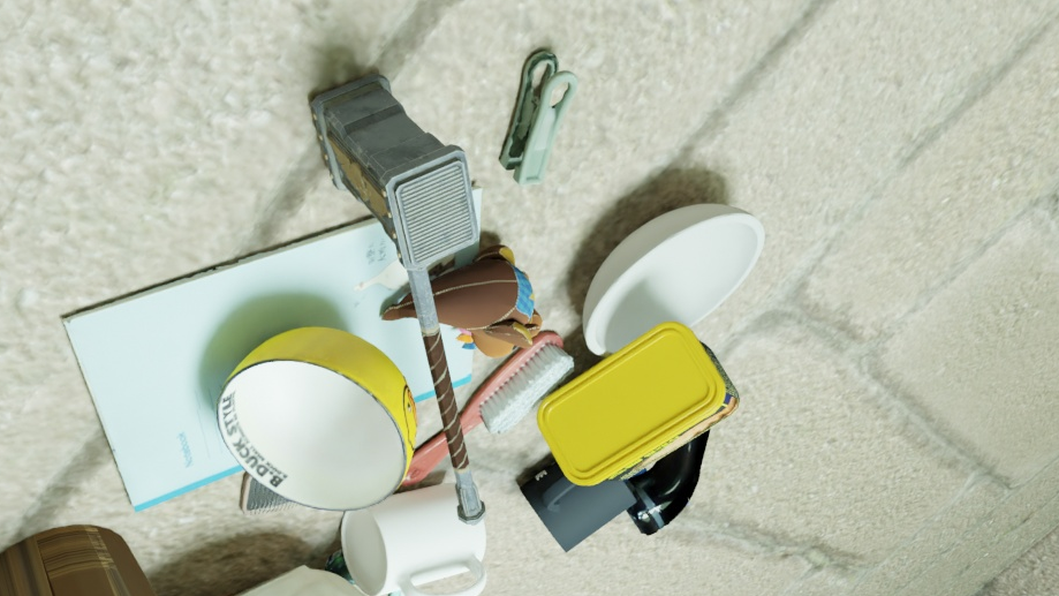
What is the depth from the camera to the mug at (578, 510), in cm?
92.1
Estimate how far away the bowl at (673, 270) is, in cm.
77.1
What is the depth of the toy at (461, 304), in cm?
69.1
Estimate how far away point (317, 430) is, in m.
0.605
